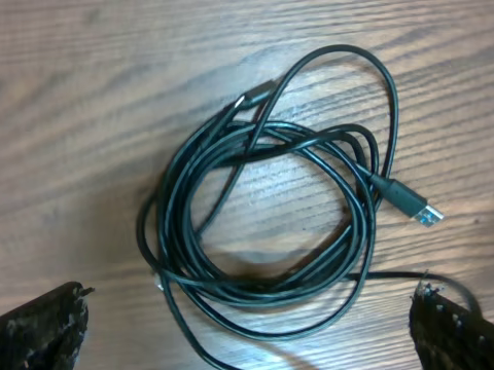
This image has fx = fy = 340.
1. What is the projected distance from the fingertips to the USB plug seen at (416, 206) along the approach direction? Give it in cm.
~11.5 cm
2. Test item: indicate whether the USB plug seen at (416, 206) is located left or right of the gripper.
right
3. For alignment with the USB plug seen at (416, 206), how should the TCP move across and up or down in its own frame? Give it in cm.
10.4 cm to the right and 3.3 cm down
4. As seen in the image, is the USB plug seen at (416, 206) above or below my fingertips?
above
